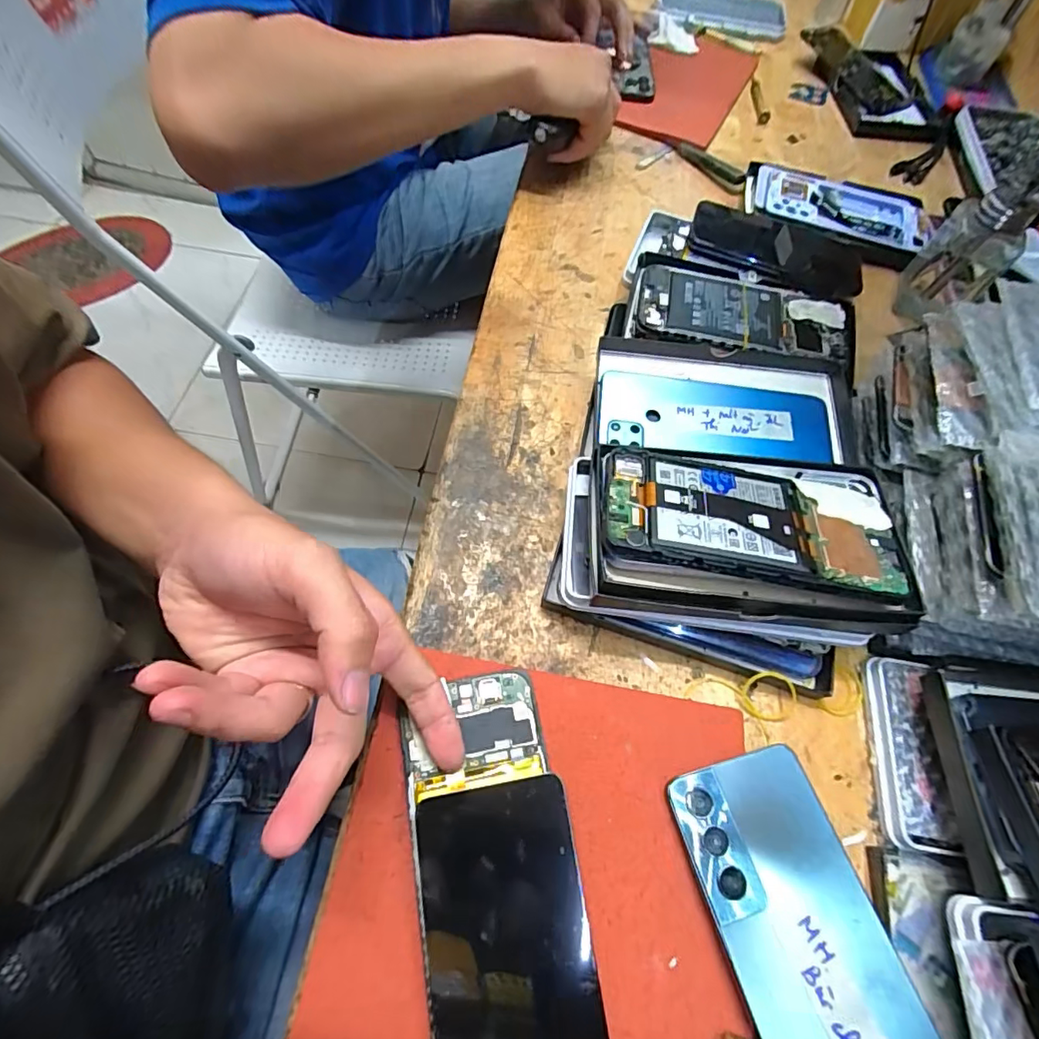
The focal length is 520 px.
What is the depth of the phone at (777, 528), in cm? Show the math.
Edge pixels: (601, 515), (901, 548)
True span parallel to the image plane ≈ 16.8 cm
Span in the image = √((901 − 601)² + (548 − 515)²) = 302 px
Distance = focal length × true span / span in the image = 520 × 16.8 / 302 = 28.9 cm
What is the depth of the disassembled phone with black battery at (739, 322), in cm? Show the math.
Edge pixels: (630, 297), (854, 329)
True span parallel to the image plane ≈ 17.8 cm
Span in the image = √((854 − 630)² + (329 − 297)²) = 226 px
Distance = focal length × true span / span in the image = 520 × 17.8 / 226 = 41.0 cm
